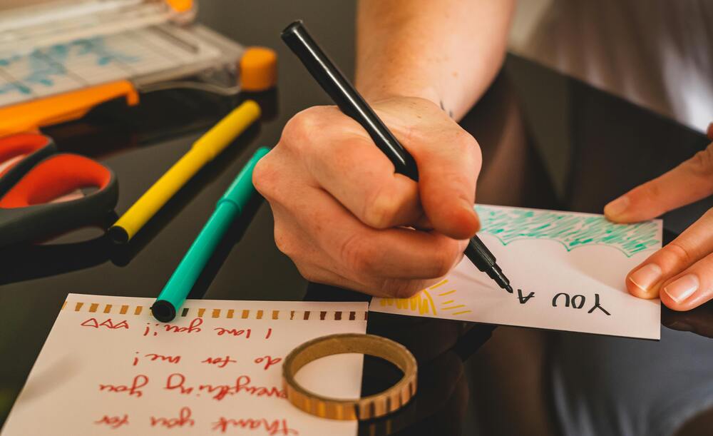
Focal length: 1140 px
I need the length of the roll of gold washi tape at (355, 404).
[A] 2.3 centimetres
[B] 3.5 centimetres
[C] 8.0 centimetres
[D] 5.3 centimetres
D

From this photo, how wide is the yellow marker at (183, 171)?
1.1 centimetres

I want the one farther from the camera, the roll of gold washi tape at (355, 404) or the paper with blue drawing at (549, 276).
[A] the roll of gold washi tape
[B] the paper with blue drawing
B

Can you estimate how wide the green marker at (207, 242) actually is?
0.9 centimetres

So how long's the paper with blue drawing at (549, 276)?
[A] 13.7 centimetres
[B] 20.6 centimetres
A

